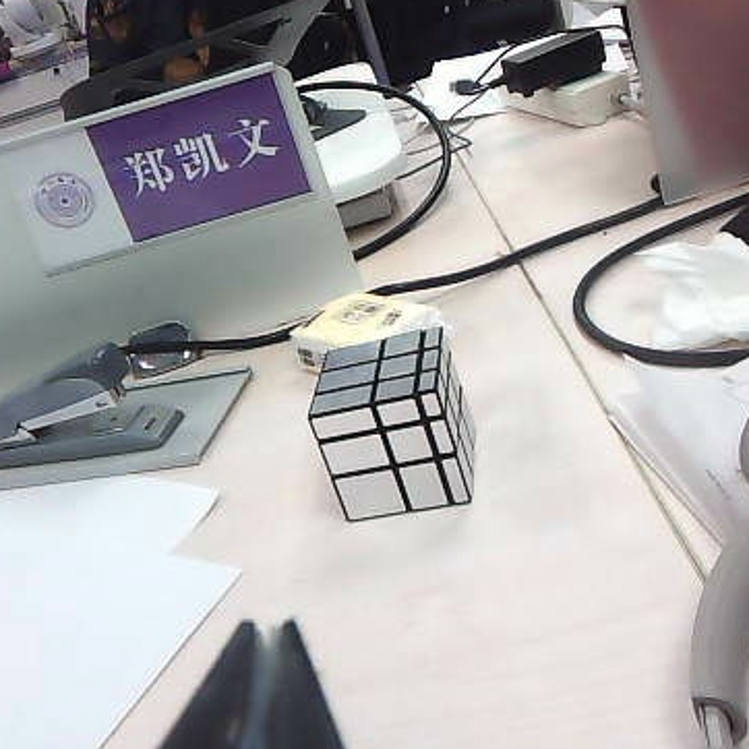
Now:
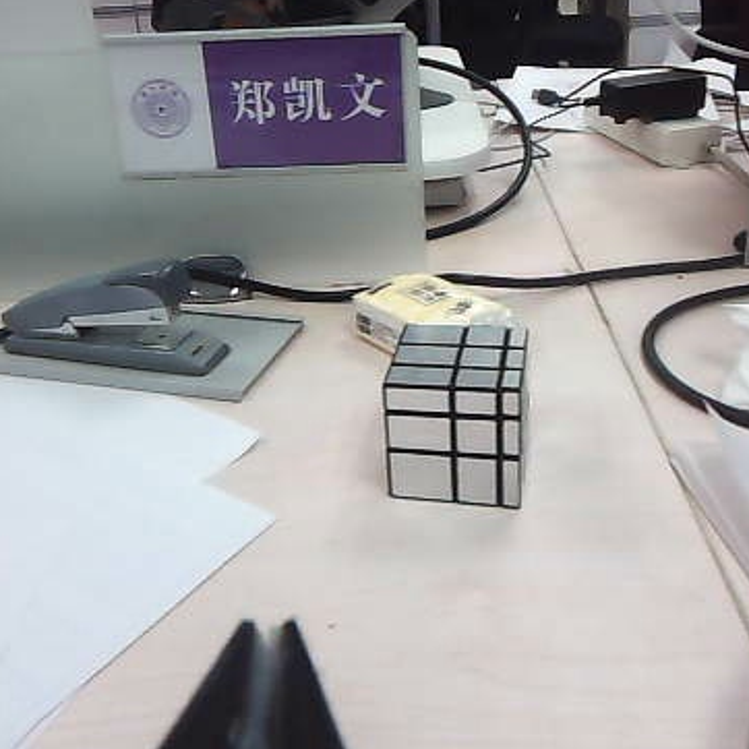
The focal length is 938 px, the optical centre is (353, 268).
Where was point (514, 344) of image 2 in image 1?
[429, 345]
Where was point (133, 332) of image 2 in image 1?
[86, 421]
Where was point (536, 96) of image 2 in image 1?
[454, 88]
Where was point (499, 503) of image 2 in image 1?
[450, 502]
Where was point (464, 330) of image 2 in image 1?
[382, 343]
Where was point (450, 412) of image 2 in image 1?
[378, 427]
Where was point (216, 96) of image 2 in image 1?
[113, 175]
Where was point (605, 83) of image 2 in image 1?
[504, 62]
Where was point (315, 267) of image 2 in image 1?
[259, 312]
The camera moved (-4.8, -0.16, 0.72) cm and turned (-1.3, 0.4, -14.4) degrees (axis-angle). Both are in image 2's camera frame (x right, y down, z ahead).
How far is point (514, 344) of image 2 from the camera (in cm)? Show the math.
Same point in image 1: (429, 345)
Lens distortion: small
Without the rotation = (429, 345) rotated by (1.3, -0.4, 14.4) degrees = (404, 339)
Parallax in x = 404 − 514 = -110 px
Pixels from centre = 404 − 353 = 51 px
Depth = (focal length × move right − pixels from centre × move ahead) ÷ parallax = (938 × (-4.8) − 51 × 0.72) ÷ (-110) = (-4502.4 − 36.72) ÷ (-110) = -4539.12 ÷ (-110) = 41.3 cm
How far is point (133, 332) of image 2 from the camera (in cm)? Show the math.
Same point in image 1: (86, 421)
Lens distortion: small
Without the rotation = (86, 421) rotated by (1.3, -0.4, 14.4) degrees = (53, 328)
Parallax in x = 53 − 133 = -80 px
Pixels from centre = 53 − 353 = -300 px
Depth = (focal length × move right − pixels from centre × move ahead) ÷ parallax = (938 × (-4.8) − (-300) × 0.72) ÷ (-80) = (-4502.4 − (-216)) ÷ (-80) = -4286.4 ÷ (-80) = 53.6 cm
